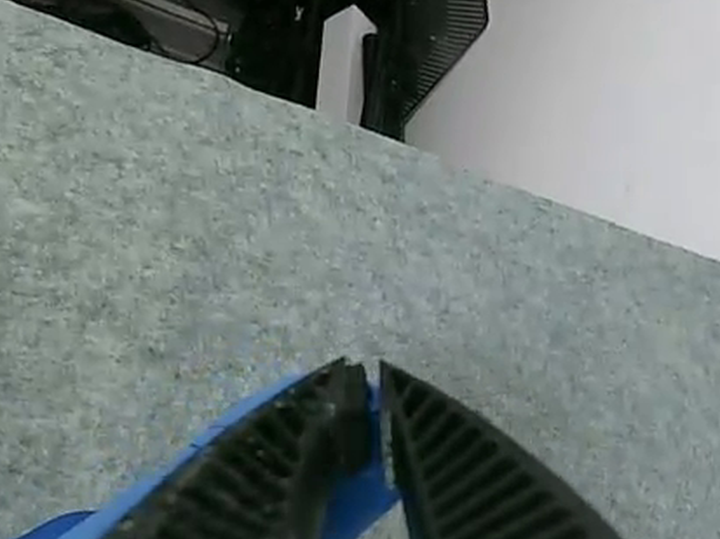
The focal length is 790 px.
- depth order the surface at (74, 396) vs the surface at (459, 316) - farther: The surface at (459, 316)
